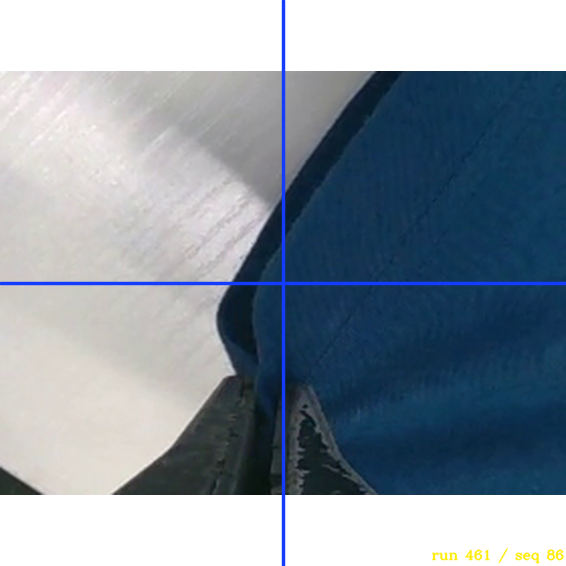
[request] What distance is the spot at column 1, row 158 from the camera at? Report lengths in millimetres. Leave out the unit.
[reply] 179
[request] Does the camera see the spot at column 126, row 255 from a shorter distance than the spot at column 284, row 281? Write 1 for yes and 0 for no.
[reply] 0
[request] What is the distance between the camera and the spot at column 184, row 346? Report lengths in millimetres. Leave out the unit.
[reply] 205
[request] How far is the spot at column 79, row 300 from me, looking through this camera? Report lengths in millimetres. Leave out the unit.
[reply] 197
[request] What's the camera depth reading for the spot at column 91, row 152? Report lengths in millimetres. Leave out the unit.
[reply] 179
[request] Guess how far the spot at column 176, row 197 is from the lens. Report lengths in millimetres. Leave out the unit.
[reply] 185
